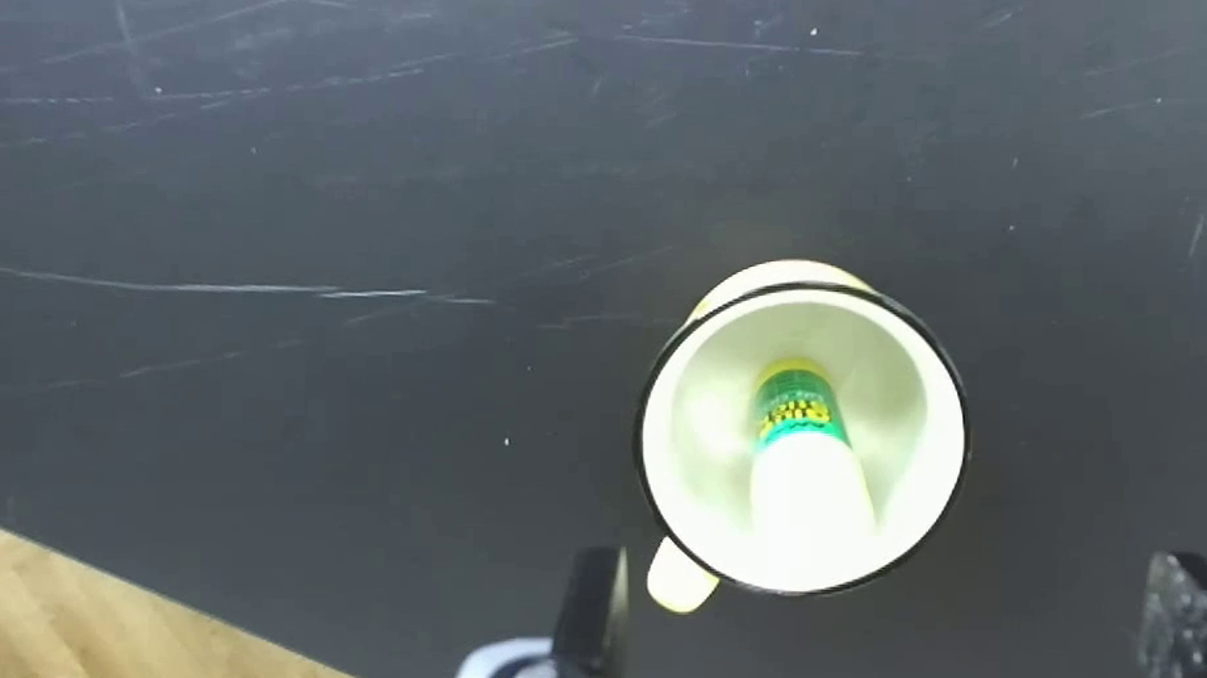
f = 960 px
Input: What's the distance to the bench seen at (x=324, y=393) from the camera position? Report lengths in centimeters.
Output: Depth: 36.7cm.
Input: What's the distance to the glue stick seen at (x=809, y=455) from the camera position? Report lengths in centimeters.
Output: Depth: 26.3cm.
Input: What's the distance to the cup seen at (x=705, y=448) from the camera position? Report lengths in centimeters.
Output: Depth: 29.7cm.
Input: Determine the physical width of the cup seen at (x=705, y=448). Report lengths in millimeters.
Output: Around 94mm, I'd say.
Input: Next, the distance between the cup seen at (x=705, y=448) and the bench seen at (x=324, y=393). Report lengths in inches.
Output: Around 6.4in, point to point.
